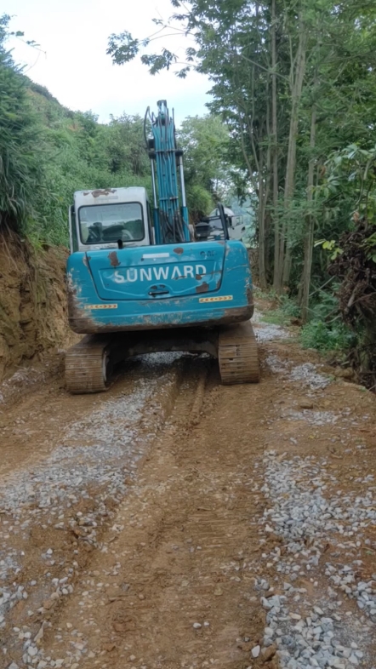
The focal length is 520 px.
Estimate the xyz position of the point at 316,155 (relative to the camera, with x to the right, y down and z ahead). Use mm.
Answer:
(2425, -3370, 9820)

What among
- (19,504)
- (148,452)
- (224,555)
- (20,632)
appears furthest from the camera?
(148,452)

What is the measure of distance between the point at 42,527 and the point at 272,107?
618 inches

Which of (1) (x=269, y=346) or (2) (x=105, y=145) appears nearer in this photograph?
(1) (x=269, y=346)

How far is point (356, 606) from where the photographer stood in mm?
2469

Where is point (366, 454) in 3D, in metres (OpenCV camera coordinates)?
(1.39, 0.93, 4.07)

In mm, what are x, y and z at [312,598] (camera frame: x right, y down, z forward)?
(606, 1284, 2537)

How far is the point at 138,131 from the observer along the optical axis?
81.0 ft

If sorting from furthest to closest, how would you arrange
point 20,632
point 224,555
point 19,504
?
point 19,504
point 224,555
point 20,632

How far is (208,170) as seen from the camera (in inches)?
1160

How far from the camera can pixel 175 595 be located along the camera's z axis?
2.71 metres

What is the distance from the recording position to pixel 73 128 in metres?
21.8

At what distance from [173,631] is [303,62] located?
12445 millimetres

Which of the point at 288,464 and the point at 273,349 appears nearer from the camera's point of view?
the point at 288,464

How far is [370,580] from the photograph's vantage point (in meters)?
2.62

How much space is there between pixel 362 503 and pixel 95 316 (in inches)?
159

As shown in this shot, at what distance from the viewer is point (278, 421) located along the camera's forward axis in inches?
199

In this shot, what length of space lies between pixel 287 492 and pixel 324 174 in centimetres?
334

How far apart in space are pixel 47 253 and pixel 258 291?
32.5ft

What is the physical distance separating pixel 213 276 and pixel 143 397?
168 centimetres

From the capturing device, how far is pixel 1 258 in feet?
24.1

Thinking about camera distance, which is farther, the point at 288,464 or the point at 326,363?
the point at 326,363

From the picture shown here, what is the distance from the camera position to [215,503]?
11.9 ft
